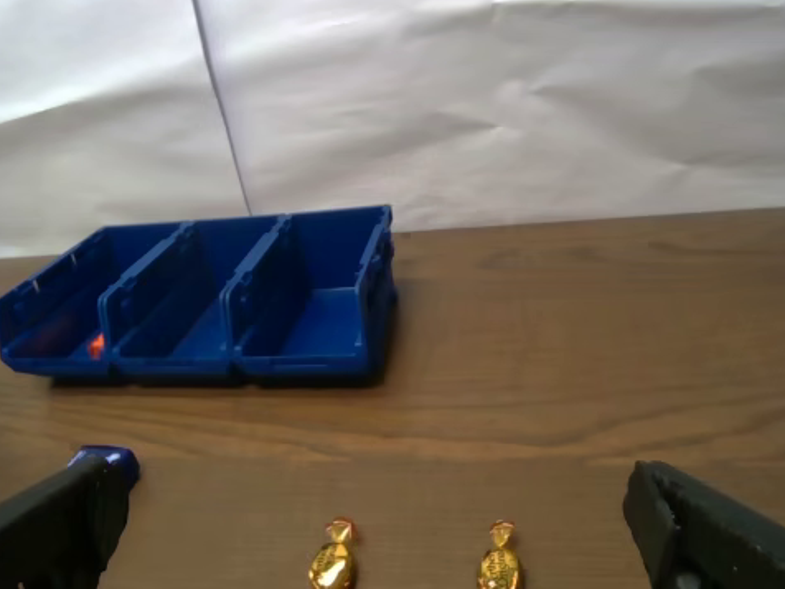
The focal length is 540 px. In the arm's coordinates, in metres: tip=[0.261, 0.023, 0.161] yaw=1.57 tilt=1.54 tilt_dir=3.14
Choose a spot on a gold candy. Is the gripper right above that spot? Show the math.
Gold candy: at (500, 565)
Spot straight below the gripper: below the picture
Offset right in the picture ~ 0.031 m
Offset up in the picture ~ 0.083 m
Picture right, in the arm's axes = (cos(yaw), sin(yaw)) = (cos(1.57), sin(1.57)) = (0.001, 1.000)
Picture up, in the arm's axes = (-sin(yaw), cos(yaw)) = (-1.000, 0.001)
Move = offset right * picture right + offset up * picture up = 0.031 * (0.001, 1.000) + 0.083 * (-1.000, 0.001) = (-0.083, 0.031) m
Target = tip + move = (0.261, 0.023) + (-0.083, 0.031) = (0.178, 0.054) m
Distance to move = sqrt((-0.083)**2 + 0.031**2) = 0.089 m
Lined up (within 0.02 m)? 0.089 >= 0.02, so no
